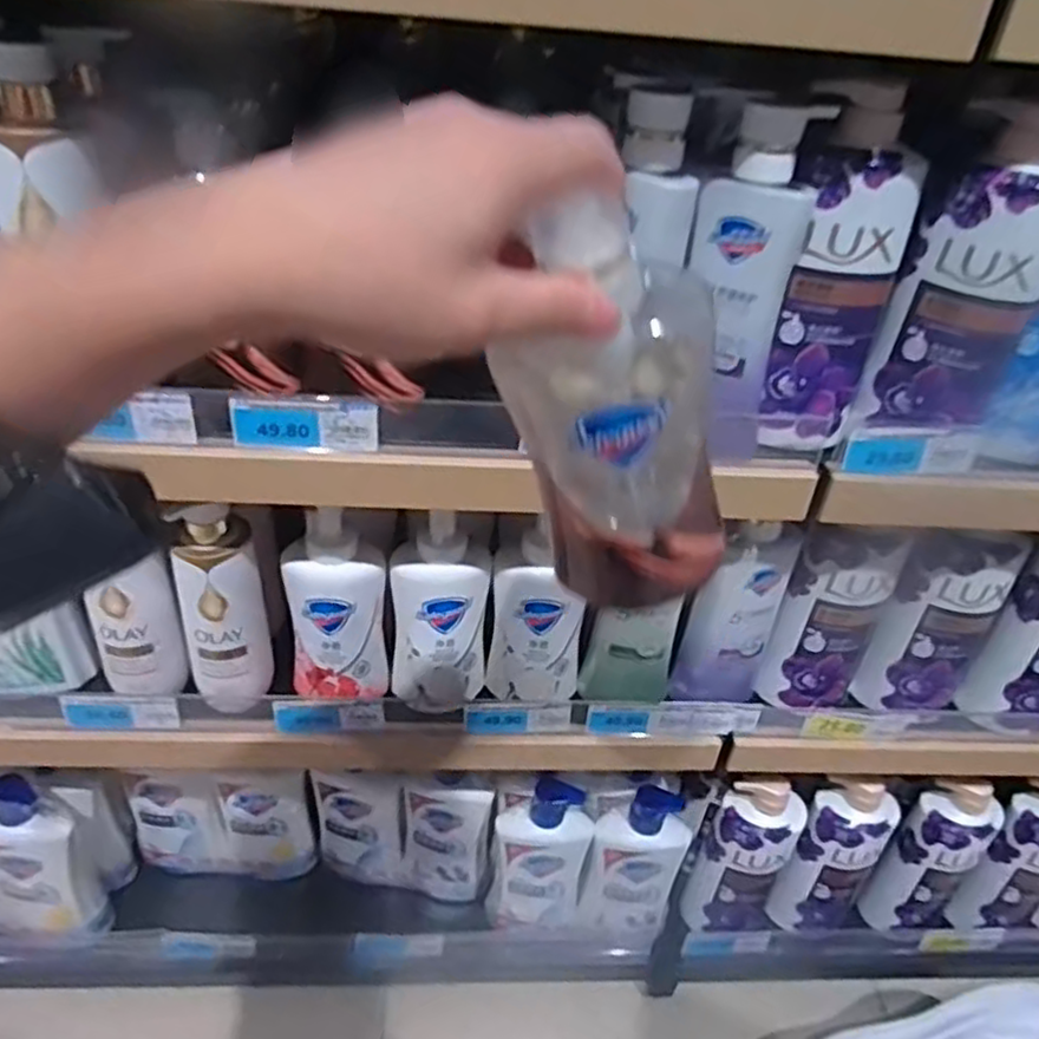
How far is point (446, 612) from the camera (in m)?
0.702
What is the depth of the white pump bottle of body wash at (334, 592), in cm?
71.8
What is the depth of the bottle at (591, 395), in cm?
33.9
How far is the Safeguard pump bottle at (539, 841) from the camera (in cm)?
90.9
